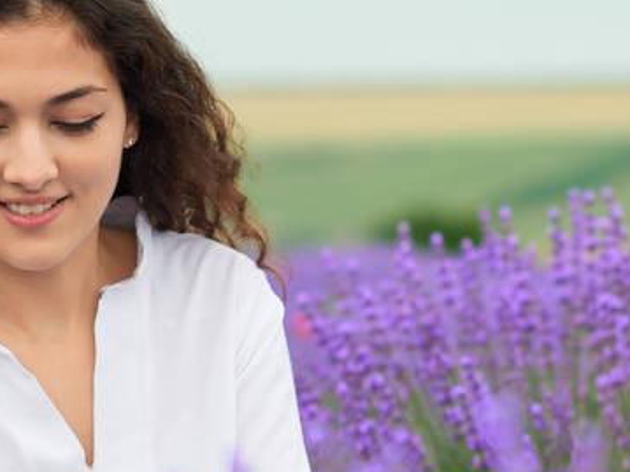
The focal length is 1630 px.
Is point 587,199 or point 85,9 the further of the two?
point 587,199

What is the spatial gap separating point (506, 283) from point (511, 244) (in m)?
0.07

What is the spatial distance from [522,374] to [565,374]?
0.97ft

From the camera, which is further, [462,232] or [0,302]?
[462,232]

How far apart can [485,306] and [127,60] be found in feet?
3.80

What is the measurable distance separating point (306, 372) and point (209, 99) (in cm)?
82

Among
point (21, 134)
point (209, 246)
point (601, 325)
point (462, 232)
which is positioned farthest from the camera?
point (462, 232)

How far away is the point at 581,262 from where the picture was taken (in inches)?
120

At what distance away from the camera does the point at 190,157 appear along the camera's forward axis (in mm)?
2525

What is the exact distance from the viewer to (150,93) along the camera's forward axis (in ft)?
7.91

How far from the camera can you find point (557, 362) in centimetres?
344

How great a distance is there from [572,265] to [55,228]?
1.22 meters

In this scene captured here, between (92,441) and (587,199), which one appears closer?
(92,441)

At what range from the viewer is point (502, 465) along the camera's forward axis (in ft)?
7.93

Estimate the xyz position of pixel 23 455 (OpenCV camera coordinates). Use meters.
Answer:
(-0.40, 0.30, 2.20)

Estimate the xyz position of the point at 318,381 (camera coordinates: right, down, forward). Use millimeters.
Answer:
(7, 289, 3229)

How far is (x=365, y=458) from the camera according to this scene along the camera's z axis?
288 cm

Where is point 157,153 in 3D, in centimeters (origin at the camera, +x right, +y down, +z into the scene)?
(-25, -13, 253)

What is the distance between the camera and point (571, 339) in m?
3.13

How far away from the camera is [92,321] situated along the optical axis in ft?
7.80

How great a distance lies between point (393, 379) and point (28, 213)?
1047mm

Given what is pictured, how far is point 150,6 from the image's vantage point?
239cm

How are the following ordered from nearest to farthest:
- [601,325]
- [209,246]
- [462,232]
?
[209,246]
[601,325]
[462,232]
